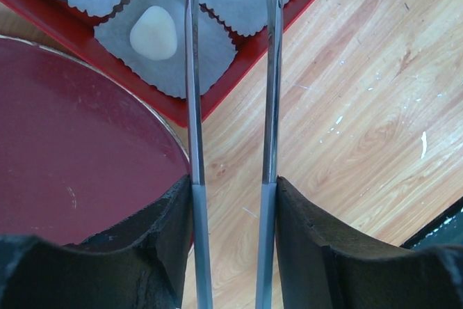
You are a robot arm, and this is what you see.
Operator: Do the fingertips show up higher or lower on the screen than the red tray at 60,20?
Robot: Lower
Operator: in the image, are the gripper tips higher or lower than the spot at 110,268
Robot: Higher
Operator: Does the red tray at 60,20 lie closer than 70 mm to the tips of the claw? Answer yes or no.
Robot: No
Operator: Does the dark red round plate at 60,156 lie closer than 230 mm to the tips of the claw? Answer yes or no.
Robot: Yes
